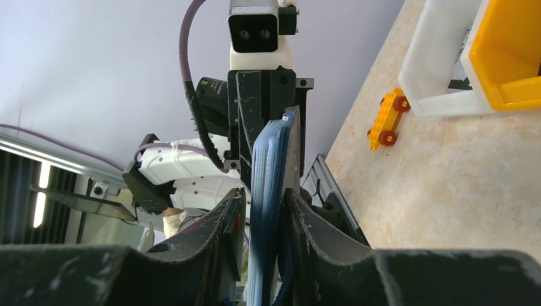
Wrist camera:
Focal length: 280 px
Measured sideways from the fingers, the position of the yellow bin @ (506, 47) is 9.3 in right.
Along the tool axis, the yellow bin sits beyond the tool tip by 6.8 in.
To be level with the yellow toy car, the gripper must still advance 11.6 in.
